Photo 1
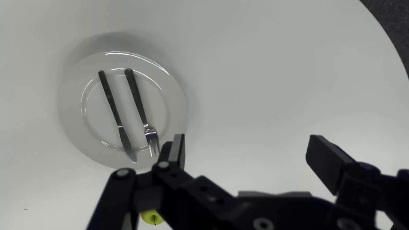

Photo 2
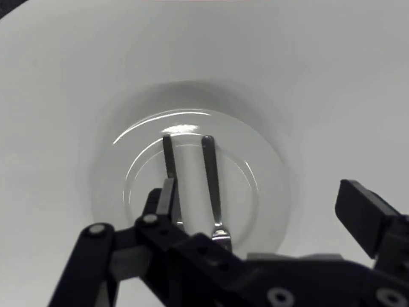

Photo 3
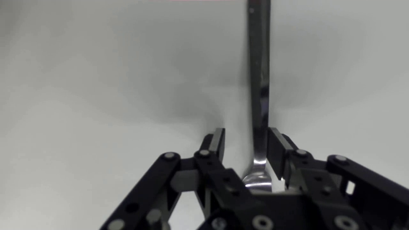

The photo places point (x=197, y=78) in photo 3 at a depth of 0.16 meters.
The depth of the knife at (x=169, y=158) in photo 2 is 0.36 meters.
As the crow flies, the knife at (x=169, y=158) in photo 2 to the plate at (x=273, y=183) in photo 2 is 0.13 meters.
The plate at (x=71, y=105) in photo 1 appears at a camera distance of 0.44 meters.
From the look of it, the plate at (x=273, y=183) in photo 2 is 0.37 meters from the camera.
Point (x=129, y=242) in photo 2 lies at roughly 0.11 meters from the camera.
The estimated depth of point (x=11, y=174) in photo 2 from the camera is 0.39 meters.
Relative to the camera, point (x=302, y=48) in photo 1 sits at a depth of 0.44 meters.
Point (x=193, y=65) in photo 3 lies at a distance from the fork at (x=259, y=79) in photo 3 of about 0.05 meters.
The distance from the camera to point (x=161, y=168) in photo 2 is 0.38 meters.
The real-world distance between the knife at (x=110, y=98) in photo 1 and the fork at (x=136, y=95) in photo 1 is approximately 0.05 meters.
